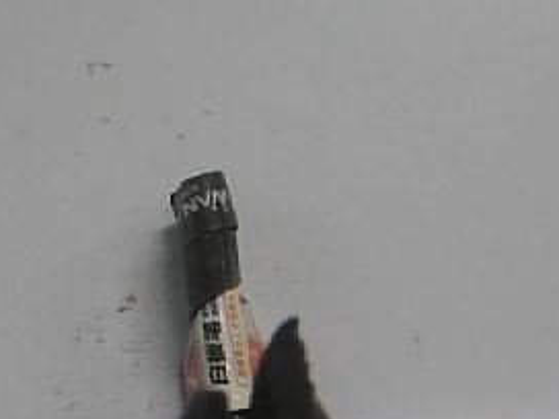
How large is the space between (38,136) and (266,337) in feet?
0.37

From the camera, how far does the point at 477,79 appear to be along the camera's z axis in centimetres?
37.9

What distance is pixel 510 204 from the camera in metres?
0.36

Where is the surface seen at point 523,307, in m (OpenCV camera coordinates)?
(0.085, 0.034, 0.354)

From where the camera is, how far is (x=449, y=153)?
370 mm

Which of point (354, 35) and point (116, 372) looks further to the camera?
point (354, 35)

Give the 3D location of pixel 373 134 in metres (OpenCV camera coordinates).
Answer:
(0.034, -0.028, 0.372)

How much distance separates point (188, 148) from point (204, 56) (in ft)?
0.12

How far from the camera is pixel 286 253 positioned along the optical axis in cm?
36.0

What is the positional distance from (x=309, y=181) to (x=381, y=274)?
43 millimetres

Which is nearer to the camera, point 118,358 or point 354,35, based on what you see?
point 118,358

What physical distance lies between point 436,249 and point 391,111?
55mm

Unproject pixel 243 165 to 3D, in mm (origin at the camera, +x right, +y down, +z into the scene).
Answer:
(-13, -16, 369)

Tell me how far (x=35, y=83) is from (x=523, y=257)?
0.19 meters

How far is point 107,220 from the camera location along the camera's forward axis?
36.3 centimetres

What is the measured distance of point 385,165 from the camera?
36.9cm

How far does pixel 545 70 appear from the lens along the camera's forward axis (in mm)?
379

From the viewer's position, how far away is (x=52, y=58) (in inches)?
14.97

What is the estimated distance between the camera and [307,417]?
0.11 metres

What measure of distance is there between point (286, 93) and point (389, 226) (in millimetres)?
63
